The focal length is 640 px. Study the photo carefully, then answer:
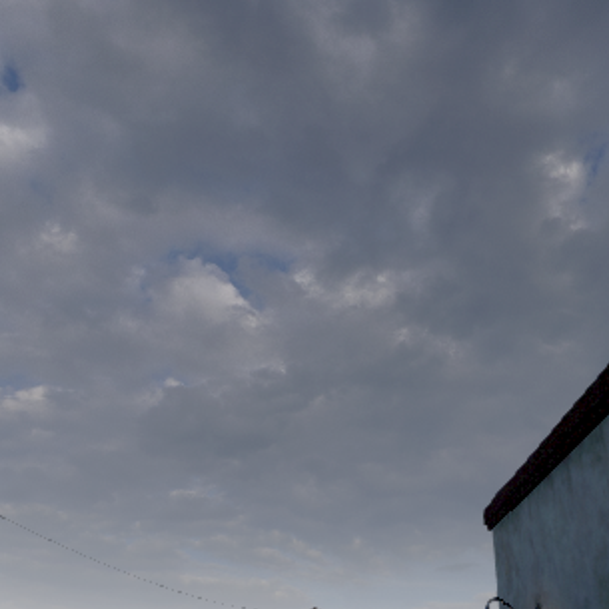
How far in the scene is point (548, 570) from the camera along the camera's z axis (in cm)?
576

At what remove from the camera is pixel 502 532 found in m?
7.46

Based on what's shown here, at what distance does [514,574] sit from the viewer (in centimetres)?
686

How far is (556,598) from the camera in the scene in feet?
18.1

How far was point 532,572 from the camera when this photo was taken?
6229mm

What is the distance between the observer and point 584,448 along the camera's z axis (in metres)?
5.09

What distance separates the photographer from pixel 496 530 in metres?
7.74
